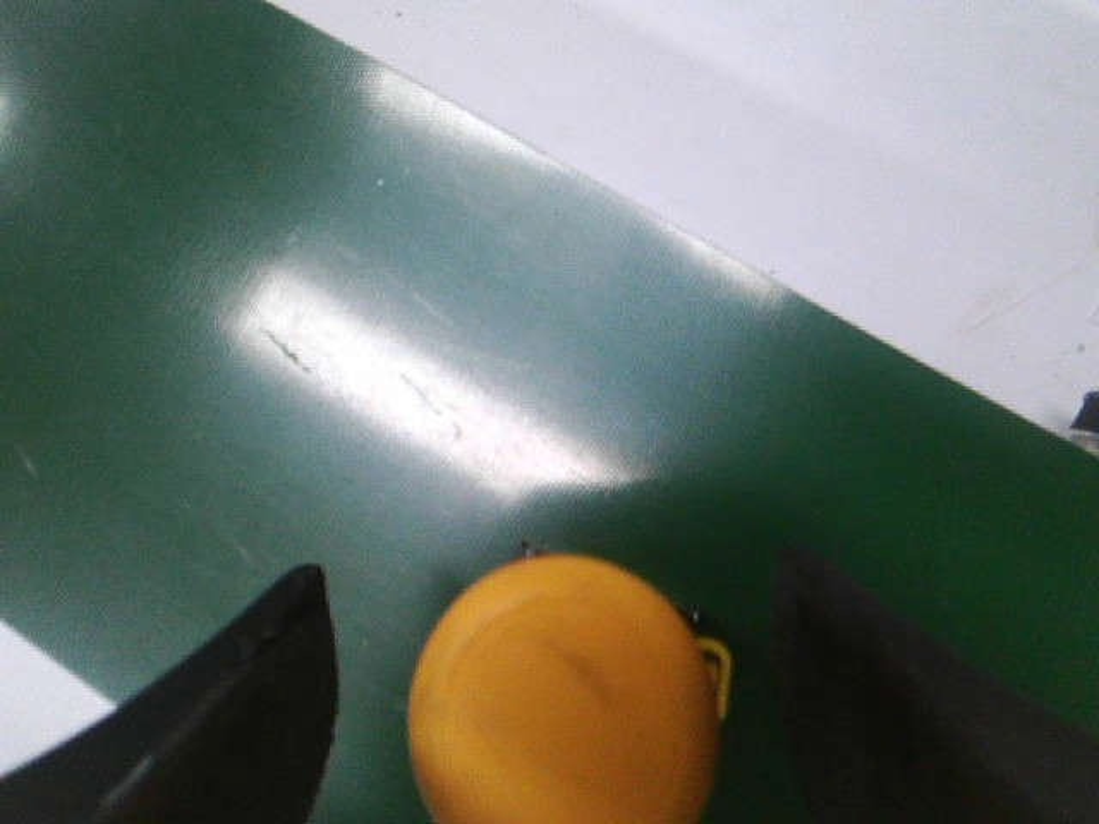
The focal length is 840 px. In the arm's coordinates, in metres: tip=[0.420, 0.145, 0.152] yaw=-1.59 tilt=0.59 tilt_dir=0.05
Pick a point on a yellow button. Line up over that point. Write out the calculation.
Yellow button: at (562, 699)
Where the gripper would land: (565, 624)
Offset right in the picture ≈ -0.001 m
Offset up in the picture ≈ -0.009 m
Picture right, in the arm's axes = (cos(yaw), sin(yaw)) = (cos(-1.59), sin(-1.59)) = (-0.019, -1.000)
Picture up, in the arm's axes = (-sin(yaw), cos(yaw)) = (1.000, -0.019)
Move = offset right × picture right + offset up × picture up = -0.001 × (-0.019, -1.000) + (-0.009) × (1.000, -0.019) = (-0.009, 0.001) m
Goal = tip + move = (0.420, 0.145) + (-0.009, 0.001) = (0.411, 0.146) m
Length of the move = √((-0.009)² + 0.001²) = 0.009 m
Lined up before moving (within 0.02 m)? 0.009 < 0.02, so yes
